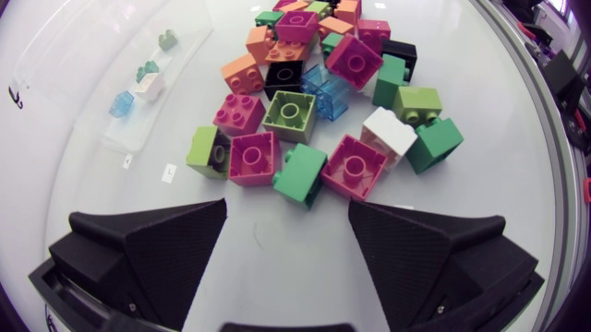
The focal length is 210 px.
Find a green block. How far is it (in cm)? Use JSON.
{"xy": [300, 175], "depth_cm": 11.6}
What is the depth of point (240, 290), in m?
0.12
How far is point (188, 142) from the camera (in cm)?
18.7
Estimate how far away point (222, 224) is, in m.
0.10
